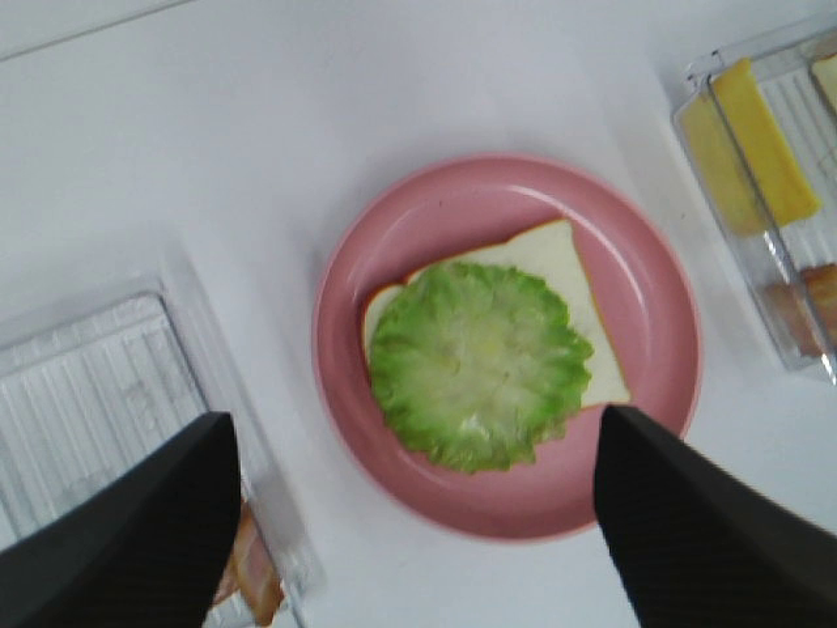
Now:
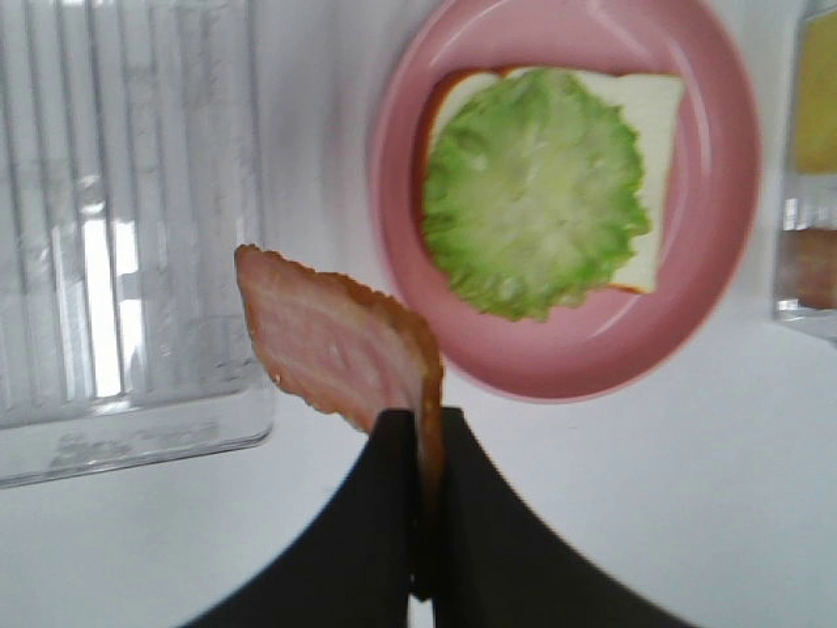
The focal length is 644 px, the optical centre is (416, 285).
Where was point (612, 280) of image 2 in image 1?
[583, 404]
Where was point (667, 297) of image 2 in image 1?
[650, 398]
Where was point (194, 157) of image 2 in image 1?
hidden
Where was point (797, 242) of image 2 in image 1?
[771, 300]
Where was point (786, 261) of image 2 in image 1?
[770, 315]
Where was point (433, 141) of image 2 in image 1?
[367, 354]
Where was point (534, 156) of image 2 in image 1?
[459, 332]
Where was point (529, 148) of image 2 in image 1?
[451, 327]
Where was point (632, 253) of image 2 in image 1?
[589, 375]
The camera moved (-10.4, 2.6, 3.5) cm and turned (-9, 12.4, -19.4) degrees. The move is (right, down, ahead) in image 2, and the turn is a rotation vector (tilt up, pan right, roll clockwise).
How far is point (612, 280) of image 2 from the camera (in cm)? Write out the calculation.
Match in image 1: (583, 404)
Lens distortion: small
Without the rotation = (583, 404) rotated by (9, -12.4, 19.4) degrees = (411, 325)
Disparity in x = 411 - 612 = -201 px
Pixels from centre = 411 - 416 = -5 px
Depth = (focal length * move right - pixels from centre * move ahead) / disparity = (644 * (-10.4) - (-5) * 3.5) / (-201) = (-6697.6 - (-17.5)) / (-201) = -6680.1 / (-201) = 33.2 cm
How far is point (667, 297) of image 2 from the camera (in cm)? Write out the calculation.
Match in image 1: (650, 398)
Lens distortion: small
Without the rotation = (650, 398) rotated by (9, -12.4, 19.4) degrees = (470, 338)
Disparity in x = 470 - 667 = -197 px
Pixels from centre = 470 - 416 = 54 px
Depth = (focal length * move right - pixels from centre * move ahead) / disparity = (644 * (-10.4) - 54 * 3.5) / (-197) = (-6697.6 - 189) / (-197) = -6886.6 / (-197) = 35.0 cm
